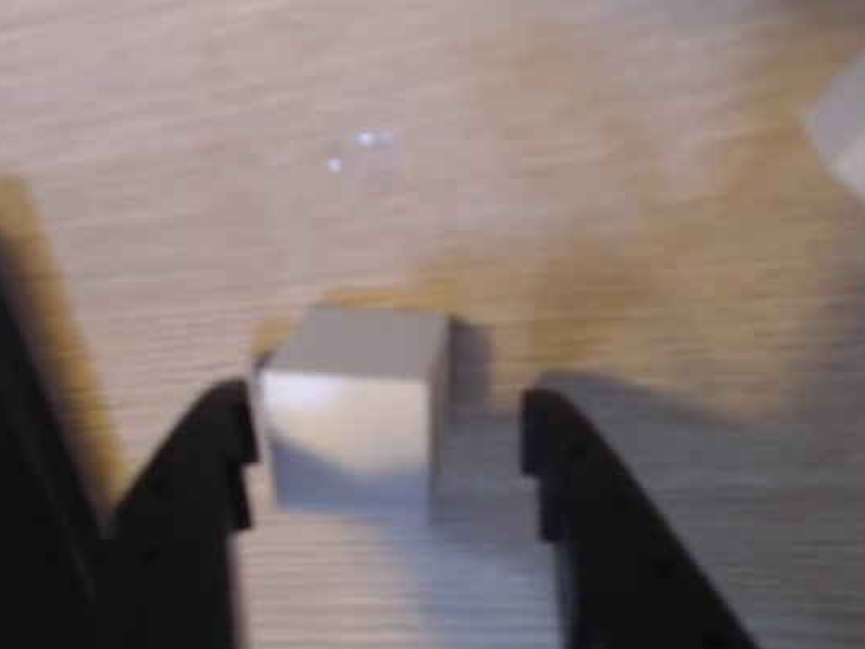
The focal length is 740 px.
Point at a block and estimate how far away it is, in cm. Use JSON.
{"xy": [353, 392], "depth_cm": 11.5}
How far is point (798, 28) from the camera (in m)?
0.107
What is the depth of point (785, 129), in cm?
11.4
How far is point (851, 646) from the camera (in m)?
0.152
